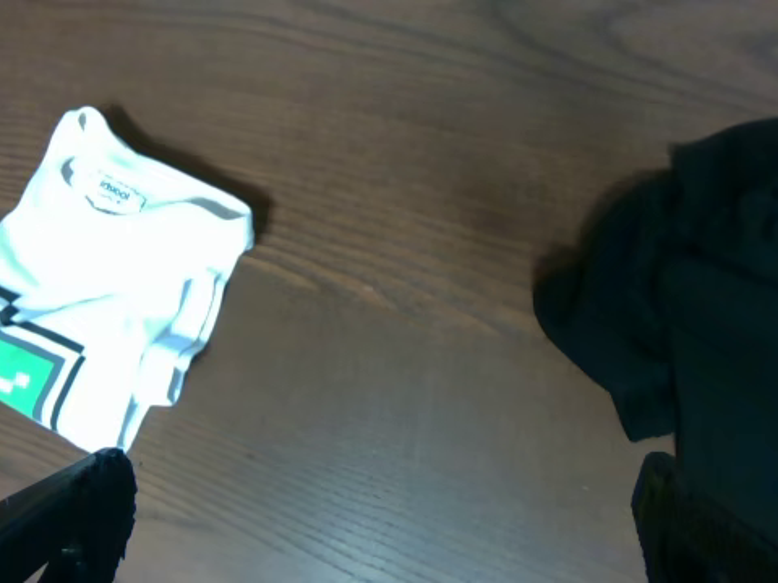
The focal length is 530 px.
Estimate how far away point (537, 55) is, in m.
0.399
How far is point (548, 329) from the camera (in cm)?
35.8
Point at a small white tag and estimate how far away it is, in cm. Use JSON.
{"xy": [115, 200], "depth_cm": 37.5}
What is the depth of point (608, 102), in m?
0.384
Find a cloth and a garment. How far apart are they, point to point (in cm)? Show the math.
Cloth: at (68, 318), depth ≈ 36.6 cm
Garment: at (717, 310), depth ≈ 33.4 cm
Gap in the image plane ≈ 43.3 cm
Depth gap = 36.6 - 33.4 = 3.2 cm
Distance = √(gap in the image plane² + depth gap²) = √(43.3² + 3.2²) = 43.4 cm
